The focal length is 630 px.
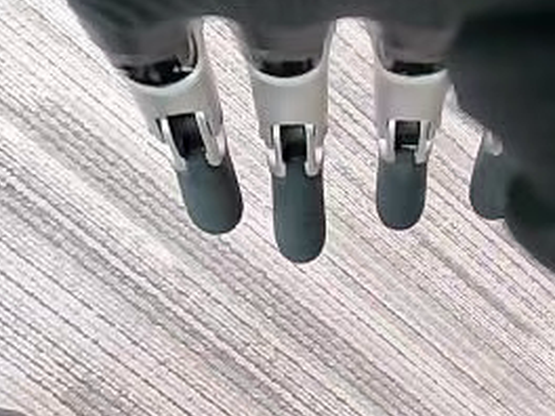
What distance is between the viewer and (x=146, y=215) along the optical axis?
439 millimetres

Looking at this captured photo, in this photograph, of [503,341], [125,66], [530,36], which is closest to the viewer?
[530,36]

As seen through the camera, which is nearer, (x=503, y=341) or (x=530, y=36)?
(x=530, y=36)

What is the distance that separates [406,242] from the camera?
485 millimetres

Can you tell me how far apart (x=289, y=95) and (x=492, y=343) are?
15.69 inches

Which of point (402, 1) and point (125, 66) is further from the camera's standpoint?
point (125, 66)

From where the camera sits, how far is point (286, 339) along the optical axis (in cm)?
42.4

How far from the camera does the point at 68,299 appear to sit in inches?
15.77

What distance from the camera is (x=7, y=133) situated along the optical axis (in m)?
0.439

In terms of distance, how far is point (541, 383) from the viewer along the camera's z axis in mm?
466

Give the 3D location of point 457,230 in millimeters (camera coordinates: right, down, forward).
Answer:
(146, 17, 505)

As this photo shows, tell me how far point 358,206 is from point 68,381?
0.794 feet

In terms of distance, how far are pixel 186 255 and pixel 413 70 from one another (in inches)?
13.14

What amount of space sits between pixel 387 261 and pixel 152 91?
0.367 metres

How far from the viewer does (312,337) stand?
43.0cm

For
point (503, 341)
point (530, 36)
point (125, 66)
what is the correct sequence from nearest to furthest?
point (530, 36) → point (125, 66) → point (503, 341)

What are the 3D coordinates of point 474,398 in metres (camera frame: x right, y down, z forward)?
(0.147, 0.139, 0.442)

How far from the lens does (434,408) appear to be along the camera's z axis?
430mm

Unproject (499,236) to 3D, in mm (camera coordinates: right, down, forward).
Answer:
(185, 23, 518)

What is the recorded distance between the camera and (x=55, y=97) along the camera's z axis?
0.459 m

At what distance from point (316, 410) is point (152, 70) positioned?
1.118ft

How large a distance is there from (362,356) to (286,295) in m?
0.069
